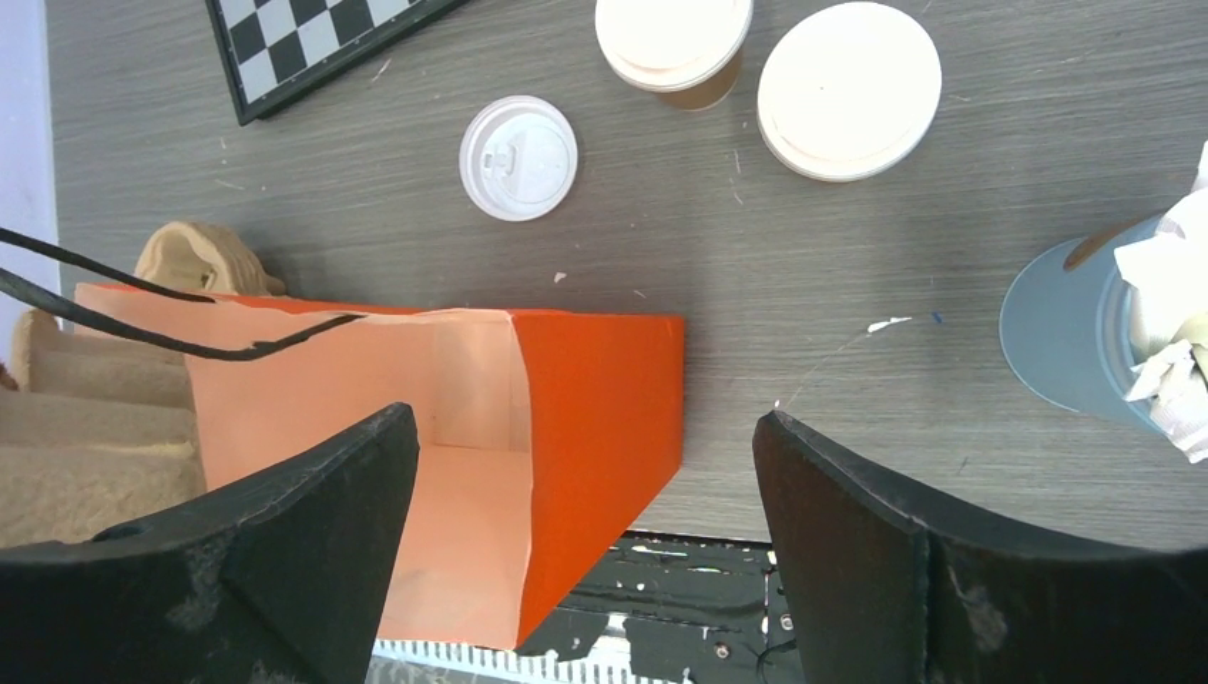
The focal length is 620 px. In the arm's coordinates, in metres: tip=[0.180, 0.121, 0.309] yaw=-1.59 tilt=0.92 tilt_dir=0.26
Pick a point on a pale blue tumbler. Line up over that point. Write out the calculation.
Pale blue tumbler: at (1069, 335)
Spot straight below the gripper: (737, 375)
Error right in the image ≈ 0.164 m
Error up in the image ≈ 0.025 m
Image right, in the arm's axes = (cos(yaw), sin(yaw)) = (cos(-1.59), sin(-1.59)) = (-0.019, -1.000)
Image up, in the arm's axes = (-sin(yaw), cos(yaw)) = (1.000, -0.019)
Move = error right × image right + error up × image up = 0.164 × (-0.019, -1.000) + 0.025 × (1.000, -0.019) = (0.022, -0.164) m
New position = tip + move = (0.180, 0.121) + (0.022, -0.164) = (0.202, -0.043) m
Length of the move = √(0.022² + (-0.164)²) = 0.165 m
Lined up already (within 0.02 m)? 0.165 ≥ 0.02, so no
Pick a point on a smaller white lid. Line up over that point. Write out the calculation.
Smaller white lid: at (519, 157)
Spot straight below the gripper: (737, 375)
Error right in the image ≈ -0.161 m
Error up in the image ≈ 0.166 m
Image right, in the arm's axes = (cos(yaw), sin(yaw)) = (cos(-1.59), sin(-1.59)) = (-0.019, -1.000)
Image up, in the arm's axes = (-sin(yaw), cos(yaw)) = (1.000, -0.019)
Move = error right × image right + error up × image up = -0.161 × (-0.019, -1.000) + 0.166 × (1.000, -0.019) = (0.169, 0.158) m
New position = tip + move = (0.180, 0.121) + (0.169, 0.158) = (0.349, 0.279) m
Length of the move = √(0.169² + 0.158²) = 0.231 m
Lined up already (within 0.02 m)? 0.231 ≥ 0.02, so no
